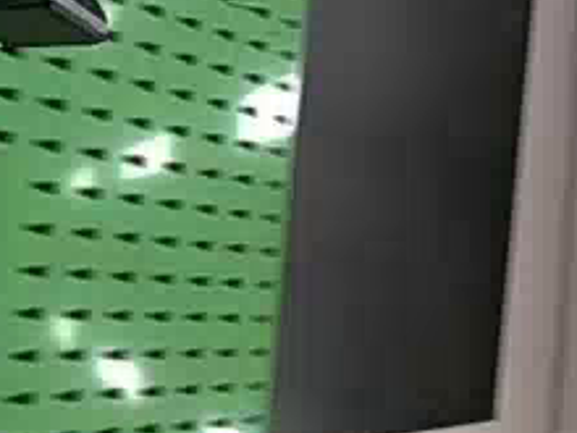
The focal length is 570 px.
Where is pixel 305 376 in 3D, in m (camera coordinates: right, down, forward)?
(0.031, 0.274, 0.964)

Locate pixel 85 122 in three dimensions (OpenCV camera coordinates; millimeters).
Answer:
(-243, -114, 741)

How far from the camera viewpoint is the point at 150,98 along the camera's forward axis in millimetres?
780

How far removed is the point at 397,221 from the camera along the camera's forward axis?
1.063 meters

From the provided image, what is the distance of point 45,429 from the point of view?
2.323 ft

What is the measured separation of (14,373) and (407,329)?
662 mm

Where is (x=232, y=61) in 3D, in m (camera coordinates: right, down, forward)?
(-0.076, -0.218, 0.835)

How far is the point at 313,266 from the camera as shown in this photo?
974 mm

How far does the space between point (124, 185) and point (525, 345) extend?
3.249ft

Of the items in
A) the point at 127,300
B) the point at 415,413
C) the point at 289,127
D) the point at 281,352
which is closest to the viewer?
the point at 127,300

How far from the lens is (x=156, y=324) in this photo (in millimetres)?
773

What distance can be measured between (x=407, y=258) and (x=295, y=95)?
1.286ft

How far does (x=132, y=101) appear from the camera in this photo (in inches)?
30.27

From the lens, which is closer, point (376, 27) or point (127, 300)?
point (127, 300)

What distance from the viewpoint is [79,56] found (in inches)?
29.23

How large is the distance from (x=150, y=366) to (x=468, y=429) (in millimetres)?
749

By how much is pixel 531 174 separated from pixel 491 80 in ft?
0.872

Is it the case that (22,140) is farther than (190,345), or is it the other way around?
(190,345)

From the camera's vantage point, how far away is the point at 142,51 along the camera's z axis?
77.7 centimetres

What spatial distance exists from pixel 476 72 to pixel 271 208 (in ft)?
1.962

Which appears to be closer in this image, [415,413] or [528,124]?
[415,413]

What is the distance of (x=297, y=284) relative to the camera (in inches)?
37.73

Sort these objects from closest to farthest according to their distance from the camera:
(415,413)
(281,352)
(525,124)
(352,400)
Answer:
(281,352) → (352,400) → (415,413) → (525,124)
